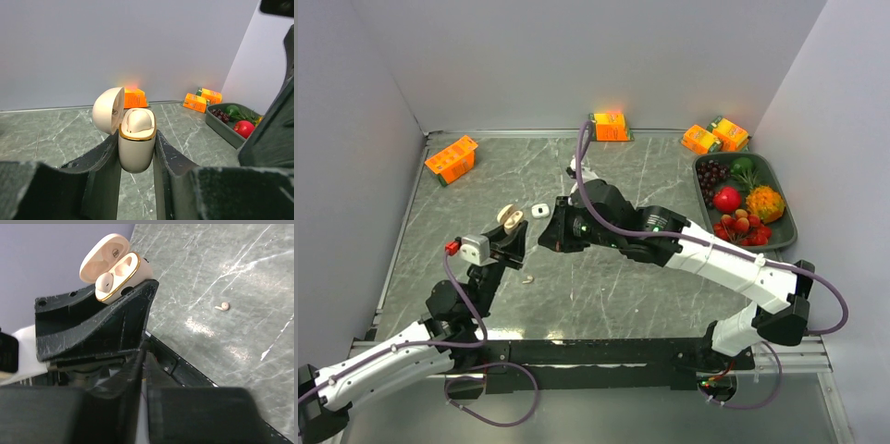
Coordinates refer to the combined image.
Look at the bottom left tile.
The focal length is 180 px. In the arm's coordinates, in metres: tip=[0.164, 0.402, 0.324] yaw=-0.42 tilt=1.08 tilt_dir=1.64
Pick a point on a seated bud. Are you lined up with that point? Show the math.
Seated bud: pixel (106, 282)
Where the gripper would land if lowered straight down: (245, 343)
Error right in the image ≈ -0.025 m
Error up in the image ≈ 0.062 m
Image right, in the arm's axes = (cos(yaw), sin(yaw)) = (cos(-0.42), sin(-0.42)) = (0.913, -0.408)
Image up, in the arm's axes = (-sin(yaw), cos(yaw)) = (0.408, 0.913)
Move = error right × image right + error up × image up = -0.025 × (0.913, -0.408) + 0.062 × (0.408, 0.913) = (0.002, 0.067) m
New position = tip + move = (0.164, 0.402) + (0.002, 0.067) = (0.166, 0.469) m
Distance to move = √(0.002² + 0.067²) = 0.067 m
Lined up (within 0.02 m)? 0.067 ≥ 0.02, so no
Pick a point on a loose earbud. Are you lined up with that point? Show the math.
Loose earbud: pixel (223, 306)
Where the gripper would land if lowered straight down: (245, 343)
Error right in the image ≈ -0.040 m
Error up in the image ≈ 0.081 m
Image right, in the arm's axes = (cos(yaw), sin(yaw)) = (cos(-0.42), sin(-0.42)) = (0.913, -0.408)
Image up, in the arm's axes = (-sin(yaw), cos(yaw)) = (0.408, 0.913)
Move = error right × image right + error up × image up = -0.040 × (0.913, -0.408) + 0.081 × (0.408, 0.913) = (-0.003, 0.090) m
New position = tip + move = (0.164, 0.402) + (-0.003, 0.090) = (0.161, 0.492) m
Distance to move = √((-0.003)² + 0.090²) = 0.090 m
Lined up (within 0.02 m)? 0.090 ≥ 0.02, so no
